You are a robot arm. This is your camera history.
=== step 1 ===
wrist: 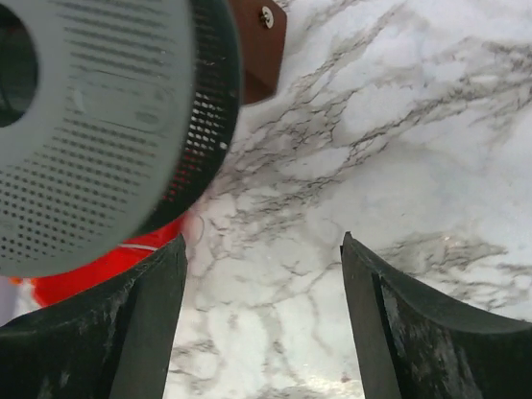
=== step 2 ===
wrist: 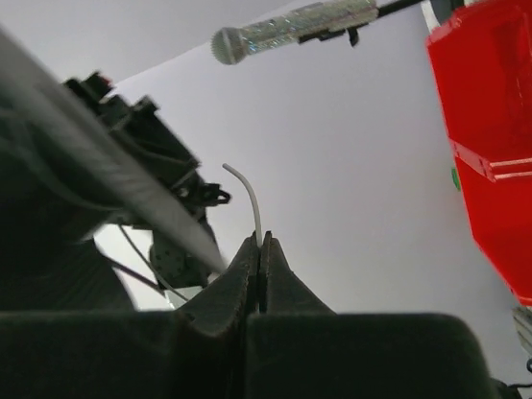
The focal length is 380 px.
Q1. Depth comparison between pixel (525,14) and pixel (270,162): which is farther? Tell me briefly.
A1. pixel (270,162)

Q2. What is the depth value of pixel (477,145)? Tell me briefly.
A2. Roughly 345 millimeters from the viewpoint.

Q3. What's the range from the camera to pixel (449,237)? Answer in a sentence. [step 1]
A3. Its depth is about 268 millimeters.

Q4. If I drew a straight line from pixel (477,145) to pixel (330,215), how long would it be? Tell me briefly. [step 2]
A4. Just about 468 millimeters.

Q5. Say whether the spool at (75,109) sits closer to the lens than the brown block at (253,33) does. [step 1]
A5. Yep

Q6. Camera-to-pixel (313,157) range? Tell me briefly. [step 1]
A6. Close to 357 millimeters.

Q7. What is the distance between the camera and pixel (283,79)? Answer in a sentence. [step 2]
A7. It's roughly 842 millimeters from the lens.

